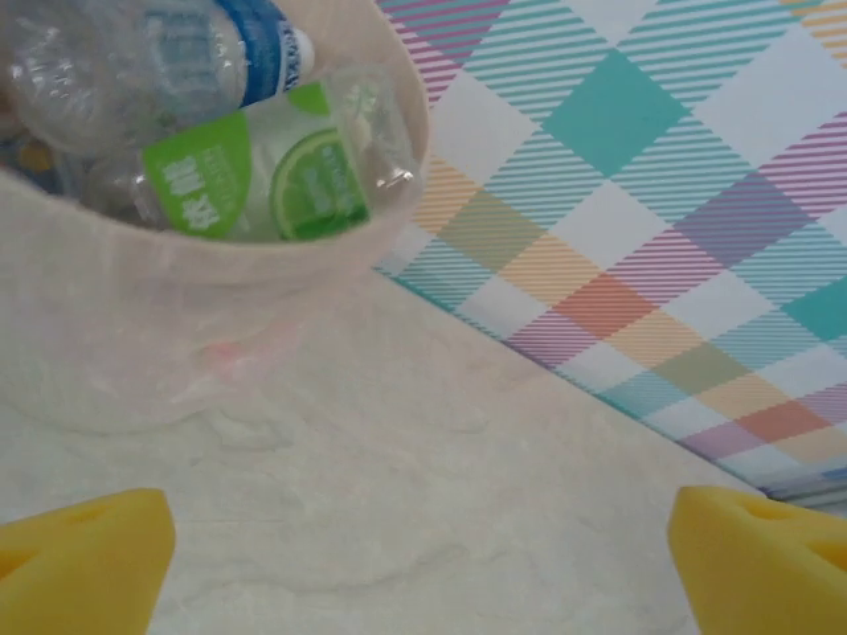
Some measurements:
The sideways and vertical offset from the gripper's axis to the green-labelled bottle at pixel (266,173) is 5.6 centimetres to the left and 3.6 centimetres up.
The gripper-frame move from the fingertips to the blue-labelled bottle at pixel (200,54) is 9.3 centimetres to the left, 7.7 centimetres up and 18.2 centimetres forward.
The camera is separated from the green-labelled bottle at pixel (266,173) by 19.3 centimetres.
